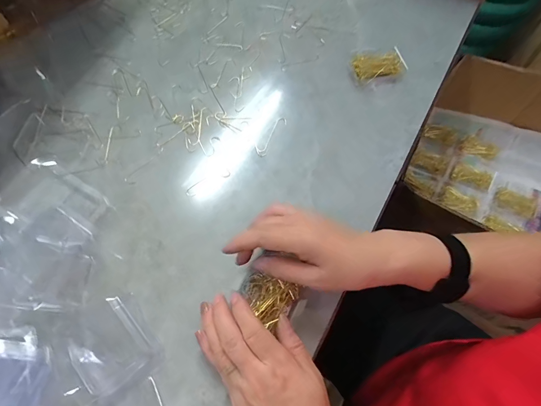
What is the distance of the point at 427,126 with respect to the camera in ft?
2.420

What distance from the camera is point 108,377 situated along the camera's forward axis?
0.306 metres

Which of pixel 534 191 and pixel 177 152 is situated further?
pixel 534 191

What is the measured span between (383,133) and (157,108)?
0.310 metres

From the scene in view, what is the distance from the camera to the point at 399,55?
18.62 inches

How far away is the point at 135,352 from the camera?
0.317m

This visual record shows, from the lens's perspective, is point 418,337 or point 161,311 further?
point 418,337

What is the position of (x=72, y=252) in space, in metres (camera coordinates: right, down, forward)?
(-0.217, 0.054, 0.356)

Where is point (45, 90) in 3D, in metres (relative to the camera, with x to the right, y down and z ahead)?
(-0.321, -0.160, 0.465)

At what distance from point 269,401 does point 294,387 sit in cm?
2.3

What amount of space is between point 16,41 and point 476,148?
881 millimetres

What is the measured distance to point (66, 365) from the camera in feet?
1.015

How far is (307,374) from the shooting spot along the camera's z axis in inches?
10.73

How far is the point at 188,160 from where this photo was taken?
16.26 inches

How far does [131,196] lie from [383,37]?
1.443 ft

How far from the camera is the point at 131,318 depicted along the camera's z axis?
1.081 feet

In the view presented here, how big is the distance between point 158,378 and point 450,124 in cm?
76.3

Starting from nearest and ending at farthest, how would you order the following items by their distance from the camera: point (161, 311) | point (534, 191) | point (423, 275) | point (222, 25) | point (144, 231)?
point (423, 275) < point (161, 311) < point (144, 231) < point (222, 25) < point (534, 191)

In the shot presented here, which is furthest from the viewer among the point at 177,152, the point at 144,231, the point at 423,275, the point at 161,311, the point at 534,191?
the point at 534,191

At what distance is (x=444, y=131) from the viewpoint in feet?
2.365

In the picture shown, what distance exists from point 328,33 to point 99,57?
358 millimetres

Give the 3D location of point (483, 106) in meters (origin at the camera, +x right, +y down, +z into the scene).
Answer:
(0.505, -0.228, 0.773)

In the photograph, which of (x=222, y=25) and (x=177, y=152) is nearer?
(x=177, y=152)
